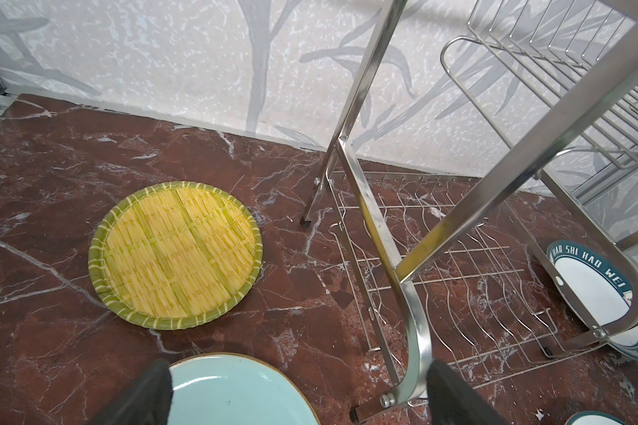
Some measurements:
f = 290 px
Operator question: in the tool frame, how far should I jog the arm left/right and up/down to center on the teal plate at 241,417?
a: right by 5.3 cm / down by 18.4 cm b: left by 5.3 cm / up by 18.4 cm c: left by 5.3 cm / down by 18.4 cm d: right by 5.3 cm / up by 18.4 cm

c

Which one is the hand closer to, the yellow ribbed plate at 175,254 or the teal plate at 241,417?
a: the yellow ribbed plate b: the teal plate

b

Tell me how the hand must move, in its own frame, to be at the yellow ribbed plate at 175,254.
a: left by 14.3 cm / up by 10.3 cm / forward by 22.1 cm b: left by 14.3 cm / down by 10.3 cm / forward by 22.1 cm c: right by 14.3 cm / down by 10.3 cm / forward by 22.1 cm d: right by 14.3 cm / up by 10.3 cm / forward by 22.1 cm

b

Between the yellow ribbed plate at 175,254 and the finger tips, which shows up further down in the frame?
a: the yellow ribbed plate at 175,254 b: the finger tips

b

